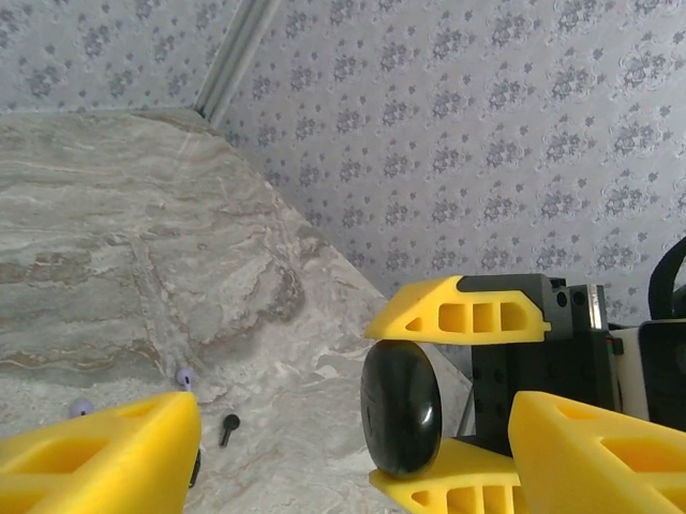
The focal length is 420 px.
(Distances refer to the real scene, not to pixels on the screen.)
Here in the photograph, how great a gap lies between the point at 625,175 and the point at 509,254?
199mm

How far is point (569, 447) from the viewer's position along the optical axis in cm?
7.3

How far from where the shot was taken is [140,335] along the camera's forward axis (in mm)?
428

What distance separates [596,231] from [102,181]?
2.321ft

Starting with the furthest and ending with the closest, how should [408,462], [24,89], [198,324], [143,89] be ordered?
[143,89] > [24,89] > [198,324] > [408,462]

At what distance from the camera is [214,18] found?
0.700m

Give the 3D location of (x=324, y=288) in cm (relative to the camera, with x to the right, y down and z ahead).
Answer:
(-2.6, 4.9, 65.9)

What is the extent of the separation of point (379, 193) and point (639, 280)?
433 millimetres

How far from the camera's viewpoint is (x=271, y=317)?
21.75 inches

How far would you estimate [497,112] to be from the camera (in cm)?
64.5

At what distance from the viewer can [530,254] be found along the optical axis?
69.0cm

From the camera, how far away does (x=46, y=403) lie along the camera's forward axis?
341 millimetres

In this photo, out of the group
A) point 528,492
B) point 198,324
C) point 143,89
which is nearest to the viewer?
point 528,492

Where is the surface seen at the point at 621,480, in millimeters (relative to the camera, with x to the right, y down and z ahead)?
(41, 33, 61)

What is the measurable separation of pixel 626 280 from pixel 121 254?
71.2 centimetres

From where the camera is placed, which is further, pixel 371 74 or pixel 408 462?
pixel 371 74

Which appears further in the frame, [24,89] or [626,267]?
[626,267]

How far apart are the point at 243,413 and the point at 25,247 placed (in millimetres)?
277

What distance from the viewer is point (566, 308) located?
0.162m

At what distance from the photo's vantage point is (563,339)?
0.163 m

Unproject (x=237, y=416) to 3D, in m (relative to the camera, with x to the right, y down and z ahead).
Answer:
(-0.105, 0.162, 0.427)

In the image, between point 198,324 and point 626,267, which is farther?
point 626,267

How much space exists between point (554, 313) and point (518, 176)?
0.560m
